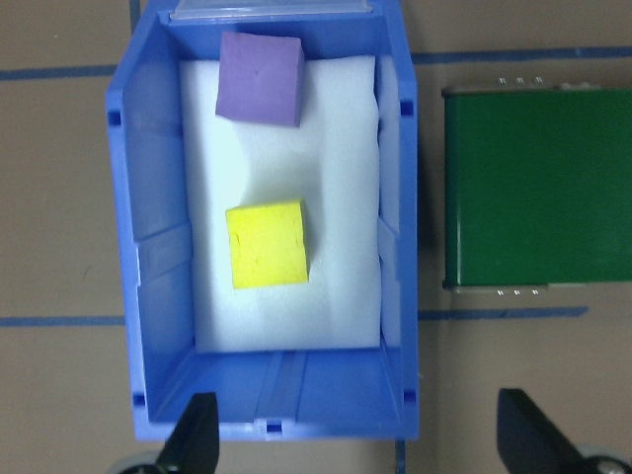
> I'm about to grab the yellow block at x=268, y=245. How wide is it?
Around 58 mm.
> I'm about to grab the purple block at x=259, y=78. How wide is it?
Around 65 mm.
